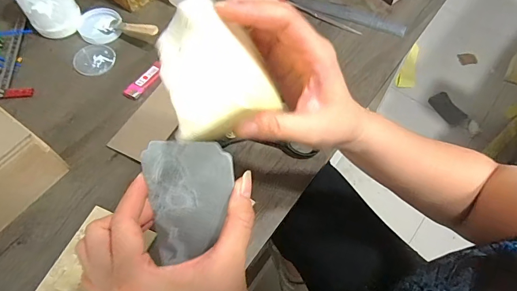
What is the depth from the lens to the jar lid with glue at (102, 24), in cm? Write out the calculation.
Edges: (77, 30), (119, 30)
Physical size across the line of sight ≈ 7.2 cm
Size in the image = 119 - 77 = 42 px
Focal length ≈ 350 px
Distance from the camera = focal length × physical size / size in the image = 350 × 7.2 / 42 = 60.0 cm
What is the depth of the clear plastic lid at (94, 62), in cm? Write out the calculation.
Edges: (72, 60), (115, 60)
Physical size across the line of sight ≈ 6.9 cm
Size in the image = 115 - 72 = 43 px
Distance from the camera = focal length × physical size / size in the image = 350 × 6.9 / 43 = 56.2 cm
